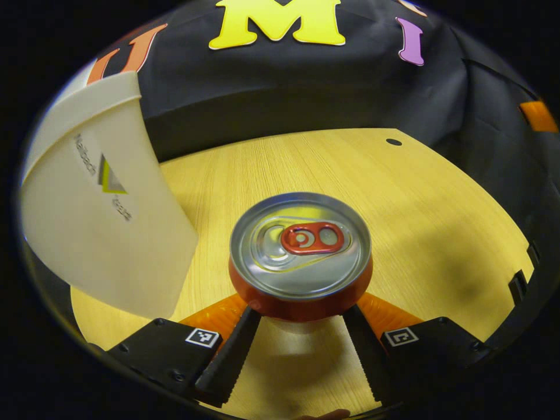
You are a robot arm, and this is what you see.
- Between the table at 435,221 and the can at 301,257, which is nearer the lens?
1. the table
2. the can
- 2.
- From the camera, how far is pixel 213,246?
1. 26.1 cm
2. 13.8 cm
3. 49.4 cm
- 1.
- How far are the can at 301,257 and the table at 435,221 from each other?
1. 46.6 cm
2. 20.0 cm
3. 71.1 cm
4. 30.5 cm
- 4.
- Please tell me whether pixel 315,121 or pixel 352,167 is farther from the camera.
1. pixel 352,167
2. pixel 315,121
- 2.
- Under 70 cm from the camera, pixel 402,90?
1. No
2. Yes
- 2.
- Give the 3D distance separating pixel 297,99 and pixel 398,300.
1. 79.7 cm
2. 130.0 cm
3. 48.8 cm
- 3.
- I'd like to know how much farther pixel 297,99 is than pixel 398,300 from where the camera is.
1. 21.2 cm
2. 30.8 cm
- 1.
